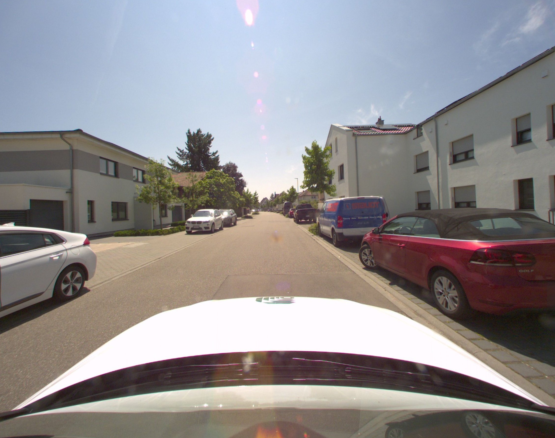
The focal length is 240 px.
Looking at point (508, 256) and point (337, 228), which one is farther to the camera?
point (337, 228)

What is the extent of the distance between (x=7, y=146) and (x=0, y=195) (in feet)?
16.5

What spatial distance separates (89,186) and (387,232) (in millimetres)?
17834

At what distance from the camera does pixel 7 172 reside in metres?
13.9

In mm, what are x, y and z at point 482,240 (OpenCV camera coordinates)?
(2503, 258, 2992)

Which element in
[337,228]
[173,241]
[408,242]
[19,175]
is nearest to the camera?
[408,242]

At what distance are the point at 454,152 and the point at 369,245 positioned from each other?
1385 centimetres

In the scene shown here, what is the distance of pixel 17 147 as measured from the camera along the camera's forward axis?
13872 millimetres

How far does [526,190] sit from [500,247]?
1271cm

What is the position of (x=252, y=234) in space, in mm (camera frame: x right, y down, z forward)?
(-1491, 914, 14147)

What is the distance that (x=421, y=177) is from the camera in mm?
18154

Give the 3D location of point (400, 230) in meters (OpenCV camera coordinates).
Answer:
(2.48, 0.22, 4.91)

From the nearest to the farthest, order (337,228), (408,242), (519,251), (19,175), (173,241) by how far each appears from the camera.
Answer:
(519,251) < (408,242) < (337,228) < (173,241) < (19,175)

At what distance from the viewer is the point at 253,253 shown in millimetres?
8061

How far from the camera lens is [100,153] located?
1607cm

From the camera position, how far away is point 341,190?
71.4 ft

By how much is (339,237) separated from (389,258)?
3858 mm

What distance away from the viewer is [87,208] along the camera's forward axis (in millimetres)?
14976

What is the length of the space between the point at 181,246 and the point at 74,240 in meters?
6.29

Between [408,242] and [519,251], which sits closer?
[519,251]

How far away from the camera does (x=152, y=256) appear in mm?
8525

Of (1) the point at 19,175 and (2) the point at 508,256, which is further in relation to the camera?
(1) the point at 19,175

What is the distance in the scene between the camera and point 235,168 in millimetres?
54174
